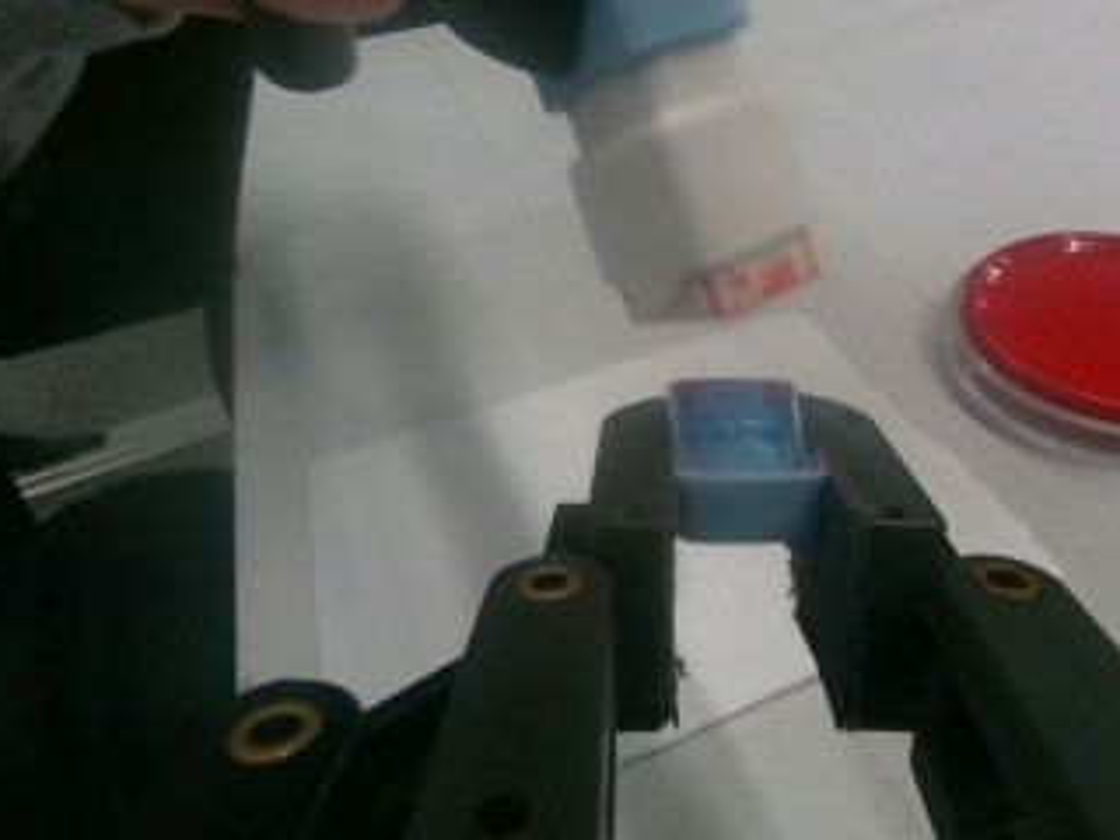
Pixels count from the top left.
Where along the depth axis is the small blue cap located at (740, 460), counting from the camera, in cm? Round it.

9 centimetres

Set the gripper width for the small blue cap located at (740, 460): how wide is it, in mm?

17 millimetres

